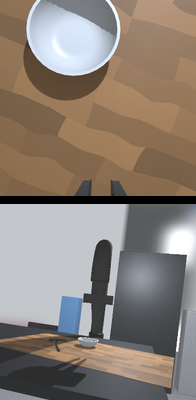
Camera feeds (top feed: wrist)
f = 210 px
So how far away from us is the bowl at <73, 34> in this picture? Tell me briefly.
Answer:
Close to 23.1 cm.
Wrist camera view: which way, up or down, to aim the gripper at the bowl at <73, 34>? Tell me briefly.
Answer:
Up, as the camera sees it.
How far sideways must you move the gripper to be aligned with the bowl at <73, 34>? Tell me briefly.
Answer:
Should be 3.1 cm left.
